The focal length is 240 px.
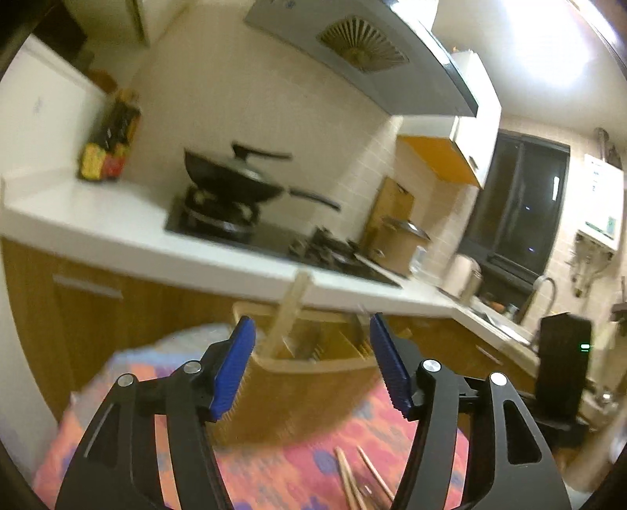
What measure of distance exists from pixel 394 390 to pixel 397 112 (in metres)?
1.300

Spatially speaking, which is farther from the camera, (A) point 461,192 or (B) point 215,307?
(A) point 461,192

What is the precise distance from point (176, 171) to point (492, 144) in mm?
1714

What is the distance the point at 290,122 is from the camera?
2.877ft

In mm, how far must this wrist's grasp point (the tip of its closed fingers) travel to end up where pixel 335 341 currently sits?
144

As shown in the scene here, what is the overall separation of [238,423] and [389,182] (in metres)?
1.299

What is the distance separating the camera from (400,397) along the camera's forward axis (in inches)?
2.78

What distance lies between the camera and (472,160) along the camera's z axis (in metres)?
1.000

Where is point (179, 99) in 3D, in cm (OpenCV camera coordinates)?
(-48.8, -58.3, 62.9)

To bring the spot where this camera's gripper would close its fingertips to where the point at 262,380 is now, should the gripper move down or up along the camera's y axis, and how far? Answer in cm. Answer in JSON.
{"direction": "down", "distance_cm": 5.0}

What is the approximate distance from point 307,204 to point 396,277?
1.684 ft

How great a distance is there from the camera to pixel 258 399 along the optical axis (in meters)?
0.162

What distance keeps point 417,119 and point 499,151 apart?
3.528ft

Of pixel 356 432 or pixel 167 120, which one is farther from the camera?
pixel 167 120

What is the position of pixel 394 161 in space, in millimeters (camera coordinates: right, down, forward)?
(453, -553, 1218)

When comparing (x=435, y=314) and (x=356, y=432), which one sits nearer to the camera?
(x=356, y=432)

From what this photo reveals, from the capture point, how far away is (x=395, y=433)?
290mm

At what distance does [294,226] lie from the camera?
108.4 centimetres

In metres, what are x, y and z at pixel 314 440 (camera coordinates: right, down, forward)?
(0.002, 0.225, 0.240)

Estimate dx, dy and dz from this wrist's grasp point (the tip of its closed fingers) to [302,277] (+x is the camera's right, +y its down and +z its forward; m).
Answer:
(-0.010, -0.019, 0.091)

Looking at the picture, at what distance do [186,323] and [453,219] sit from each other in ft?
5.220

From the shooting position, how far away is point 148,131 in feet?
2.038

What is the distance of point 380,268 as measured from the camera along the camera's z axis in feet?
3.541

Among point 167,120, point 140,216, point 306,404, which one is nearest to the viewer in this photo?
point 306,404

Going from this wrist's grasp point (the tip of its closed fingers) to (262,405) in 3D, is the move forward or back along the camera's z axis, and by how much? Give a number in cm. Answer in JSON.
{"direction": "forward", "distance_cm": 3.6}

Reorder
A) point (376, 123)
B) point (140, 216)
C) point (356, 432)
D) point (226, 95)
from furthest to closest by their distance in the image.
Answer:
point (376, 123), point (226, 95), point (140, 216), point (356, 432)

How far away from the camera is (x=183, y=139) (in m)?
0.706
